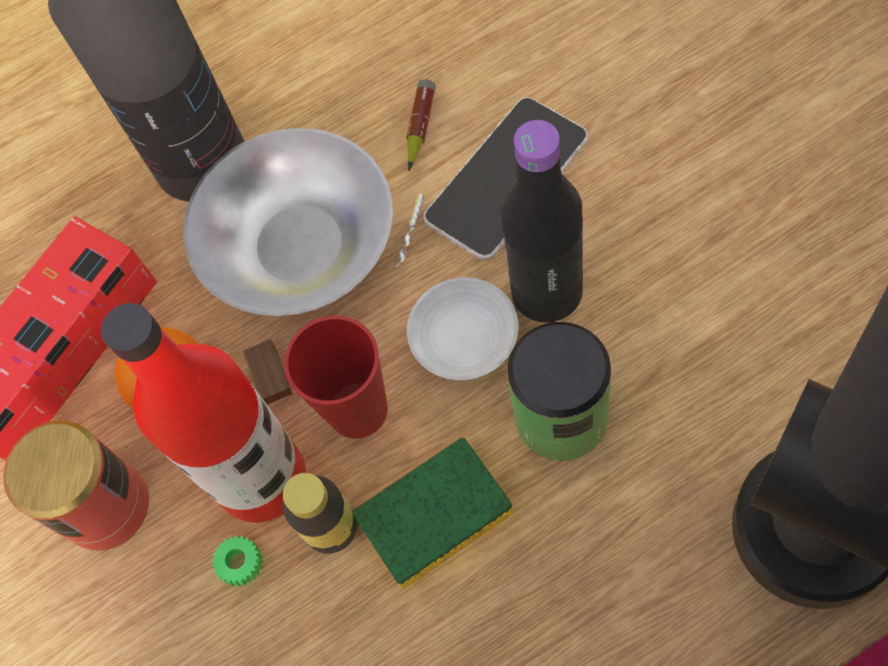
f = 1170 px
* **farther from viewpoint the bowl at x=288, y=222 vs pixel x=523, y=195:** The bowl at x=288, y=222.
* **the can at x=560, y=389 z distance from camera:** 82.7 cm.
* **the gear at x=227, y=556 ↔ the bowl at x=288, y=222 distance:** 29.9 cm.
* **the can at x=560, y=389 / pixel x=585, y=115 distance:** 32.4 cm.
